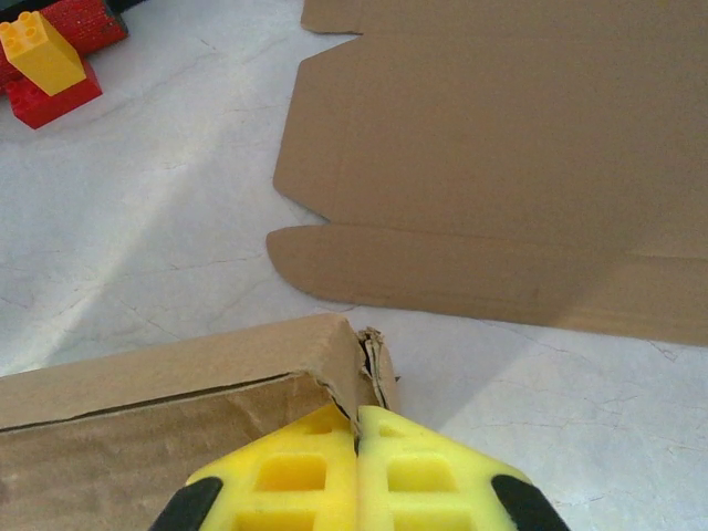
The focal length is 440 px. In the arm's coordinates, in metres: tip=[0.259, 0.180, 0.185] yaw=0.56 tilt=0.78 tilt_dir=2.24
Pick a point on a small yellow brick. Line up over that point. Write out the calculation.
Small yellow brick: at (38, 50)
Where the gripper would land: (387, 416)
Gap right in the image ~ -0.233 m
Gap up in the image ~ 0.245 m
Image right, in the arm's axes = (cos(yaw), sin(yaw)) = (cos(0.56), sin(0.56)) = (0.847, 0.531)
Image up, in the arm's axes = (-sin(yaw), cos(yaw)) = (-0.531, 0.847)
Move = gap right * image right + gap up * image up = -0.233 * (0.847, 0.531) + 0.245 * (-0.531, 0.847) = (-0.327, 0.084) m
Goal = tip + move = (0.259, 0.180) + (-0.327, 0.084) = (-0.068, 0.264) m
Length of the move = sqrt((-0.327)**2 + 0.084**2) = 0.338 m
Lined up to begin with (within 0.02 m)? 0.338 >= 0.02, so no
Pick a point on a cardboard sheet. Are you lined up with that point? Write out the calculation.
Cardboard sheet: at (500, 157)
Where the gripper would land: (387, 416)
Gap right in the image ~ 0.081 m
Gap up in the image ~ 0.164 m
Image right, in the arm's axes = (cos(yaw), sin(yaw)) = (cos(0.56), sin(0.56)) = (0.847, 0.531)
Image up, in the arm's axes = (-sin(yaw), cos(yaw)) = (-0.531, 0.847)
Move = gap right * image right + gap up * image up = 0.081 * (0.847, 0.531) + 0.164 * (-0.531, 0.847) = (-0.018, 0.182) m
Goal = tip + move = (0.259, 0.180) + (-0.018, 0.182) = (0.241, 0.362) m
Length of the move = sqrt((-0.018)**2 + 0.182**2) = 0.183 m
Lined up (within 0.02 m)? 0.183 >= 0.02, so no
